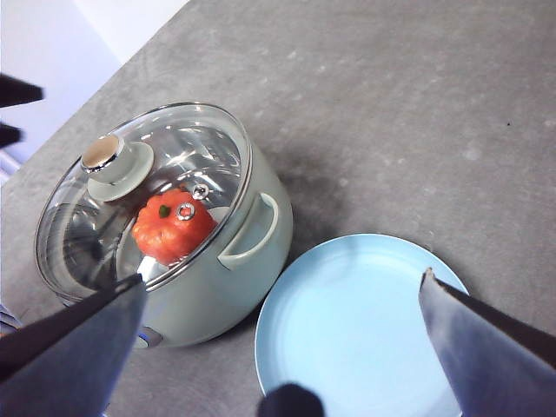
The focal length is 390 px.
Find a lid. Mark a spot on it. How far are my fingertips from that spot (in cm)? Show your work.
Where the fingertips would meet: pixel (284, 282), depth ≈ 13.4 cm
Lid: pixel (178, 148), depth ≈ 46.7 cm
Forward = object depth - fingertip depth = 46.7 - 13.4 = 33.3 cm
Right of the fingertips ≈ -12.7 cm
Down from the fingertips ≈ -9.7 cm
Straight-line distance = √(forward² + right² + down²) = √(33.3² + (-12.7)² + (-9.7)²) = 36.9 cm
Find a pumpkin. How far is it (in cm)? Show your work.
Pixel: (167, 234)
Opposite edges: (144, 253), (194, 199)
Span in pixels = √((194 - 144)² + (253 - 199)²) = 74 px
Actual span ≈ 7.4 cm
Depth = focal length × actual span / span in pixels = 390 × 7.4 / 74 = 39.0 cm
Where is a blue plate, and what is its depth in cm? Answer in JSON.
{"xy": [342, 332], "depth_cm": 37.6}
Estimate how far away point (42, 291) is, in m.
0.555
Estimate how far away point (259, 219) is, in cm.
34.8
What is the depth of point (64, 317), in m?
0.093
